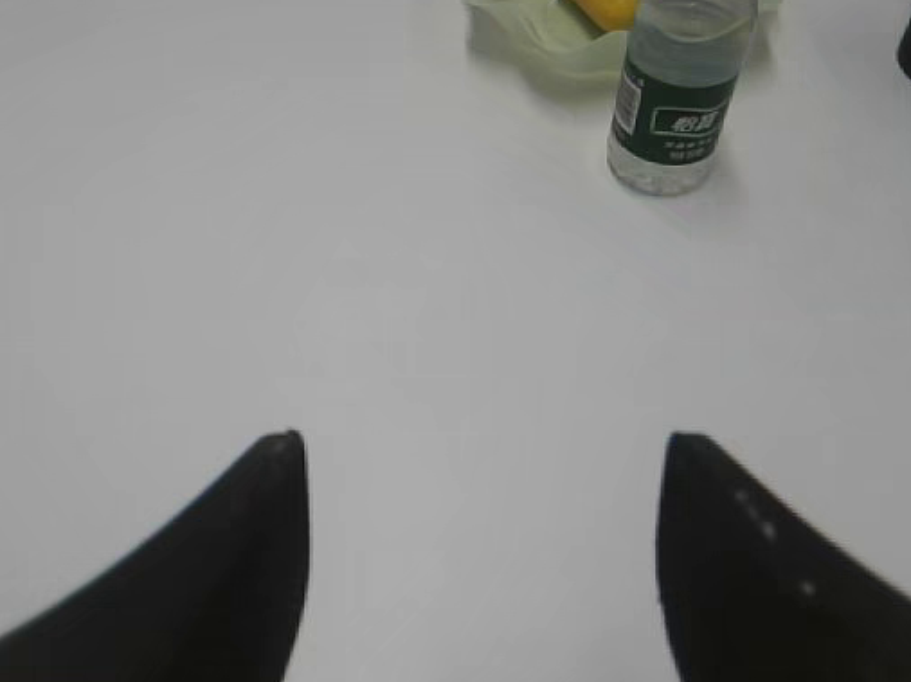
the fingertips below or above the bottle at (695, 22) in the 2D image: Below.
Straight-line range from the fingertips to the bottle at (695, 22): 33.9 cm.
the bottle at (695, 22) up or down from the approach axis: Up.
